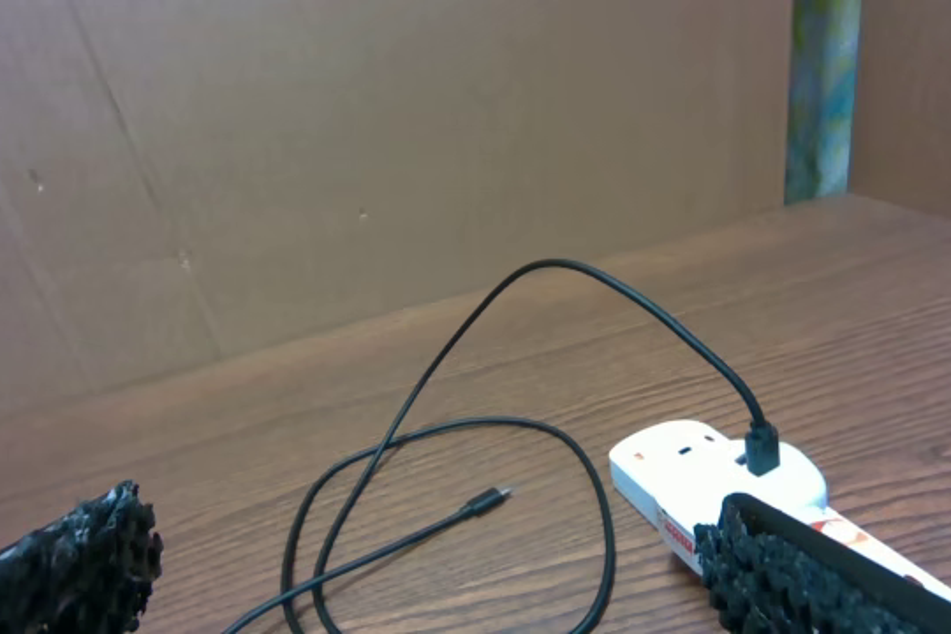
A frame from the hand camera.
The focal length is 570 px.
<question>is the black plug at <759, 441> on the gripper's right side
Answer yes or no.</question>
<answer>yes</answer>
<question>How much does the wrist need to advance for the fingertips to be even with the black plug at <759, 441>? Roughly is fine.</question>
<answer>14 centimeters in the pointing direction.</answer>
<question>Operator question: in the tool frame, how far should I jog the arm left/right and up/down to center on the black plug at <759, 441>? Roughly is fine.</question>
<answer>Shift 14 centimeters to the right and 9 centimeters down.</answer>
